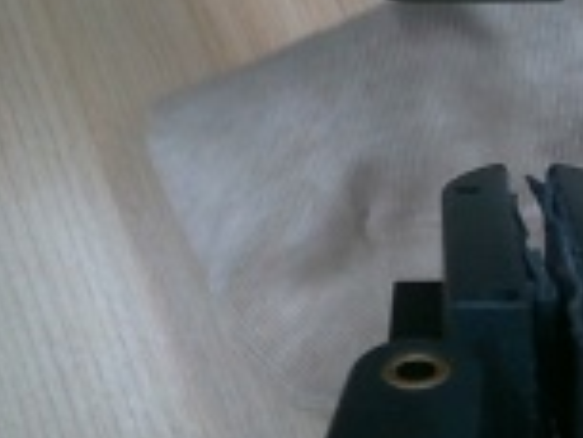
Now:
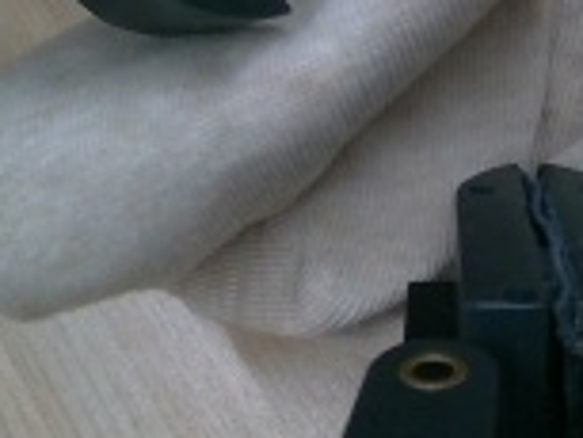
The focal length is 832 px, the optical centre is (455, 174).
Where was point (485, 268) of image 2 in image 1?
on the gripper
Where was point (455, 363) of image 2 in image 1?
on the gripper
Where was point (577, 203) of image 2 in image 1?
on the gripper
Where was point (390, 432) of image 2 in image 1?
on the gripper
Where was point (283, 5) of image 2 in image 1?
moved
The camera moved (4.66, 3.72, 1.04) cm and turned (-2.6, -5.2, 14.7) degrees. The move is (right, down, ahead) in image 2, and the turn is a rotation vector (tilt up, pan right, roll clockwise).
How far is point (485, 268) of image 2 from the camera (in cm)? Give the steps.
In image 1: it moves with the camera, so can't triangulate
Depth by eye ≈ 7.0 cm
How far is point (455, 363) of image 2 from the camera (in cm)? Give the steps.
In image 1: it moves with the camera, so can't triangulate
Depth by eye ≈ 5.8 cm
